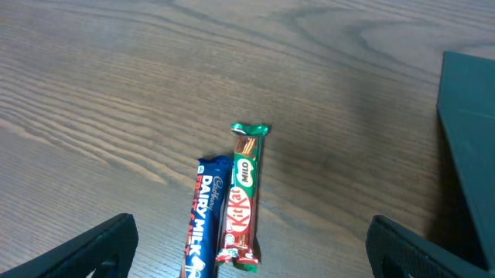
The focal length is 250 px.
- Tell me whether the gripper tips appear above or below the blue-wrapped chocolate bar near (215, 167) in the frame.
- Below.
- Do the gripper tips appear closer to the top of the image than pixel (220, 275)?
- Yes.
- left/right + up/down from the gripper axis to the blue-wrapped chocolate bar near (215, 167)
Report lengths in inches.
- Left 1.3 in, down 2.5 in.
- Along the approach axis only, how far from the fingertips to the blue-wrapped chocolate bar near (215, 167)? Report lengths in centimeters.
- 14.3 cm.
